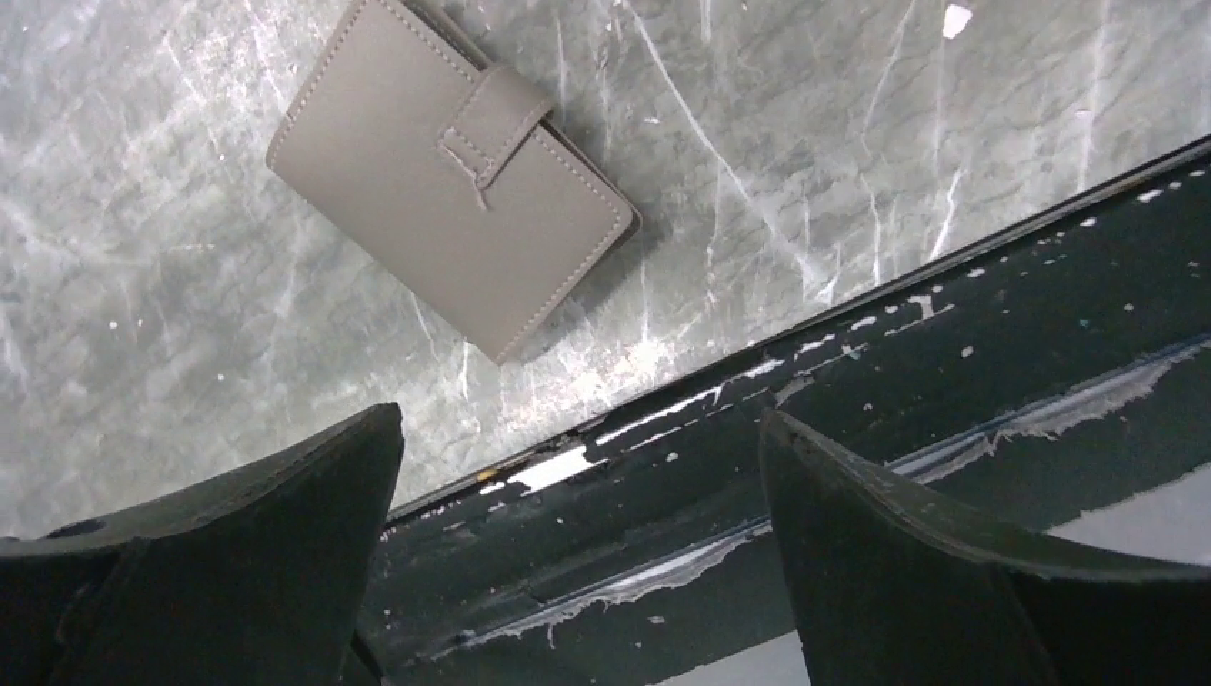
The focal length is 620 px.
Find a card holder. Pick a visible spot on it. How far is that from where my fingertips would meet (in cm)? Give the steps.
Where the fingertips would meet: at (578, 419), depth ~ 14.9 cm
Card holder: at (417, 149), depth ~ 19.2 cm
Ahead = object depth - fingertip depth = 19.2 - 14.9 = 4.3 cm
Right of the fingertips ~ -5.2 cm
Down from the fingertips ~ -7.9 cm
Straight-line distance = sqrt(ahead**2 + right**2 + down**2) = sqrt(4.3**2 + (-5.2)**2 + (-7.9)**2) = 10.4 cm
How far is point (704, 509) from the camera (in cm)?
25.2
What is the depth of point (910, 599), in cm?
7.6
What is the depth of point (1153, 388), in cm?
22.7
